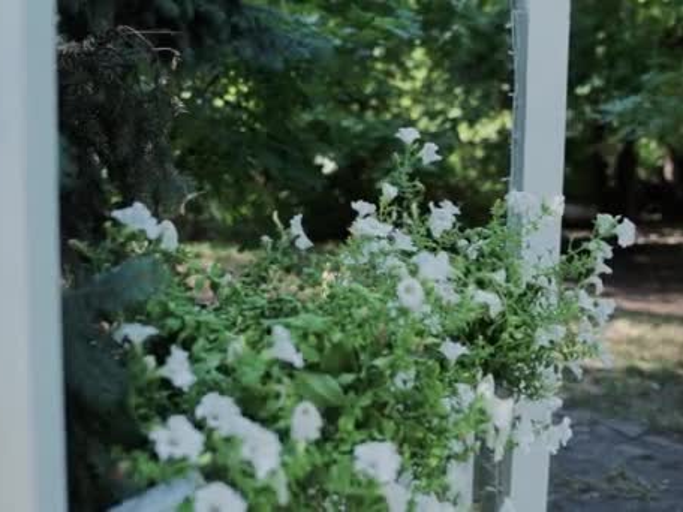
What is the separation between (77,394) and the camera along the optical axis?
1.24 m

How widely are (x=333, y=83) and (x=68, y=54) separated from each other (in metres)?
3.72

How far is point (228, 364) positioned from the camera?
136cm

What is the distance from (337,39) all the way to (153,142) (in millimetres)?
2717

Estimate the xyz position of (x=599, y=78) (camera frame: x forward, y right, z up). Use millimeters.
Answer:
(8060, 2087, 1434)

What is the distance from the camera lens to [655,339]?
237 inches

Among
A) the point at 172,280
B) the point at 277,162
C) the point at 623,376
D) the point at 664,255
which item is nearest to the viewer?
the point at 172,280

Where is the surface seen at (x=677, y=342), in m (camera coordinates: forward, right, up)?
(5.94, 2.00, -0.51)

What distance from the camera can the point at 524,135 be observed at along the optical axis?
7.51 ft

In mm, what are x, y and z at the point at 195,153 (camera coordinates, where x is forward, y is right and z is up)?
(3985, -590, 415)

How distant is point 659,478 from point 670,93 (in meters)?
3.68

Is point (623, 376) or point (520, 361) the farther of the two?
point (623, 376)

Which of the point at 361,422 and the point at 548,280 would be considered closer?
the point at 361,422

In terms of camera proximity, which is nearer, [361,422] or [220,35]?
[361,422]

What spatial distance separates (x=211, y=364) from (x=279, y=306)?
301 millimetres

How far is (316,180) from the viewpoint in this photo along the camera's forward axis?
4.29 m

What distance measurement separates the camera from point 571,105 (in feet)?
27.7

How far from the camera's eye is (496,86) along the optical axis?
297 inches

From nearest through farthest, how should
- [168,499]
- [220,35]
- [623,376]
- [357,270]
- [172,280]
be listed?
[168,499], [172,280], [357,270], [220,35], [623,376]

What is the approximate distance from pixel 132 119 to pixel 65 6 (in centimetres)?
29

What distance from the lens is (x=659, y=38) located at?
755 cm

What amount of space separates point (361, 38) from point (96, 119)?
3097mm

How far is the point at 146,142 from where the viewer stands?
2210mm
